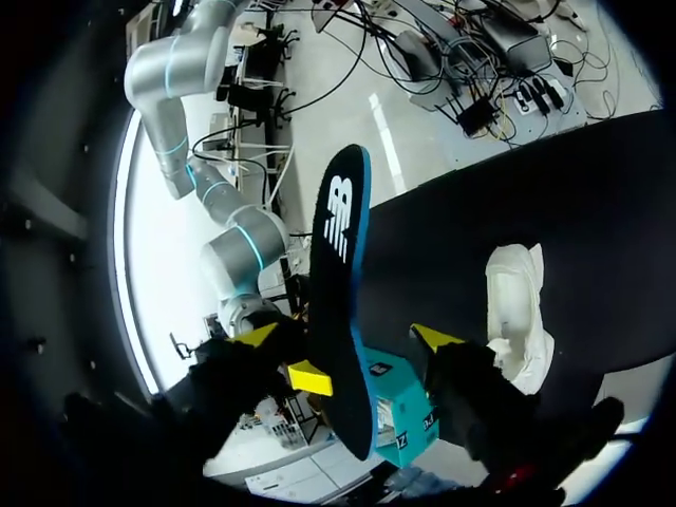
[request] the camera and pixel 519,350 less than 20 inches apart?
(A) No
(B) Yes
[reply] (B)
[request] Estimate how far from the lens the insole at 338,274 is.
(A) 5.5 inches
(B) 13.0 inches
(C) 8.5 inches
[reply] (A)
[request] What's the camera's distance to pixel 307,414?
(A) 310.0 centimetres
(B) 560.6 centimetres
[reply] (A)
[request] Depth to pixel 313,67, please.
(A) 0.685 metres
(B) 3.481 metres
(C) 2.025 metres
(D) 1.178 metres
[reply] (C)
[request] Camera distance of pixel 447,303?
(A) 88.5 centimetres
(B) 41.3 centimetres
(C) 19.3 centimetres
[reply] (B)
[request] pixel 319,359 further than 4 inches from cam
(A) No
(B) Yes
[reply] (B)
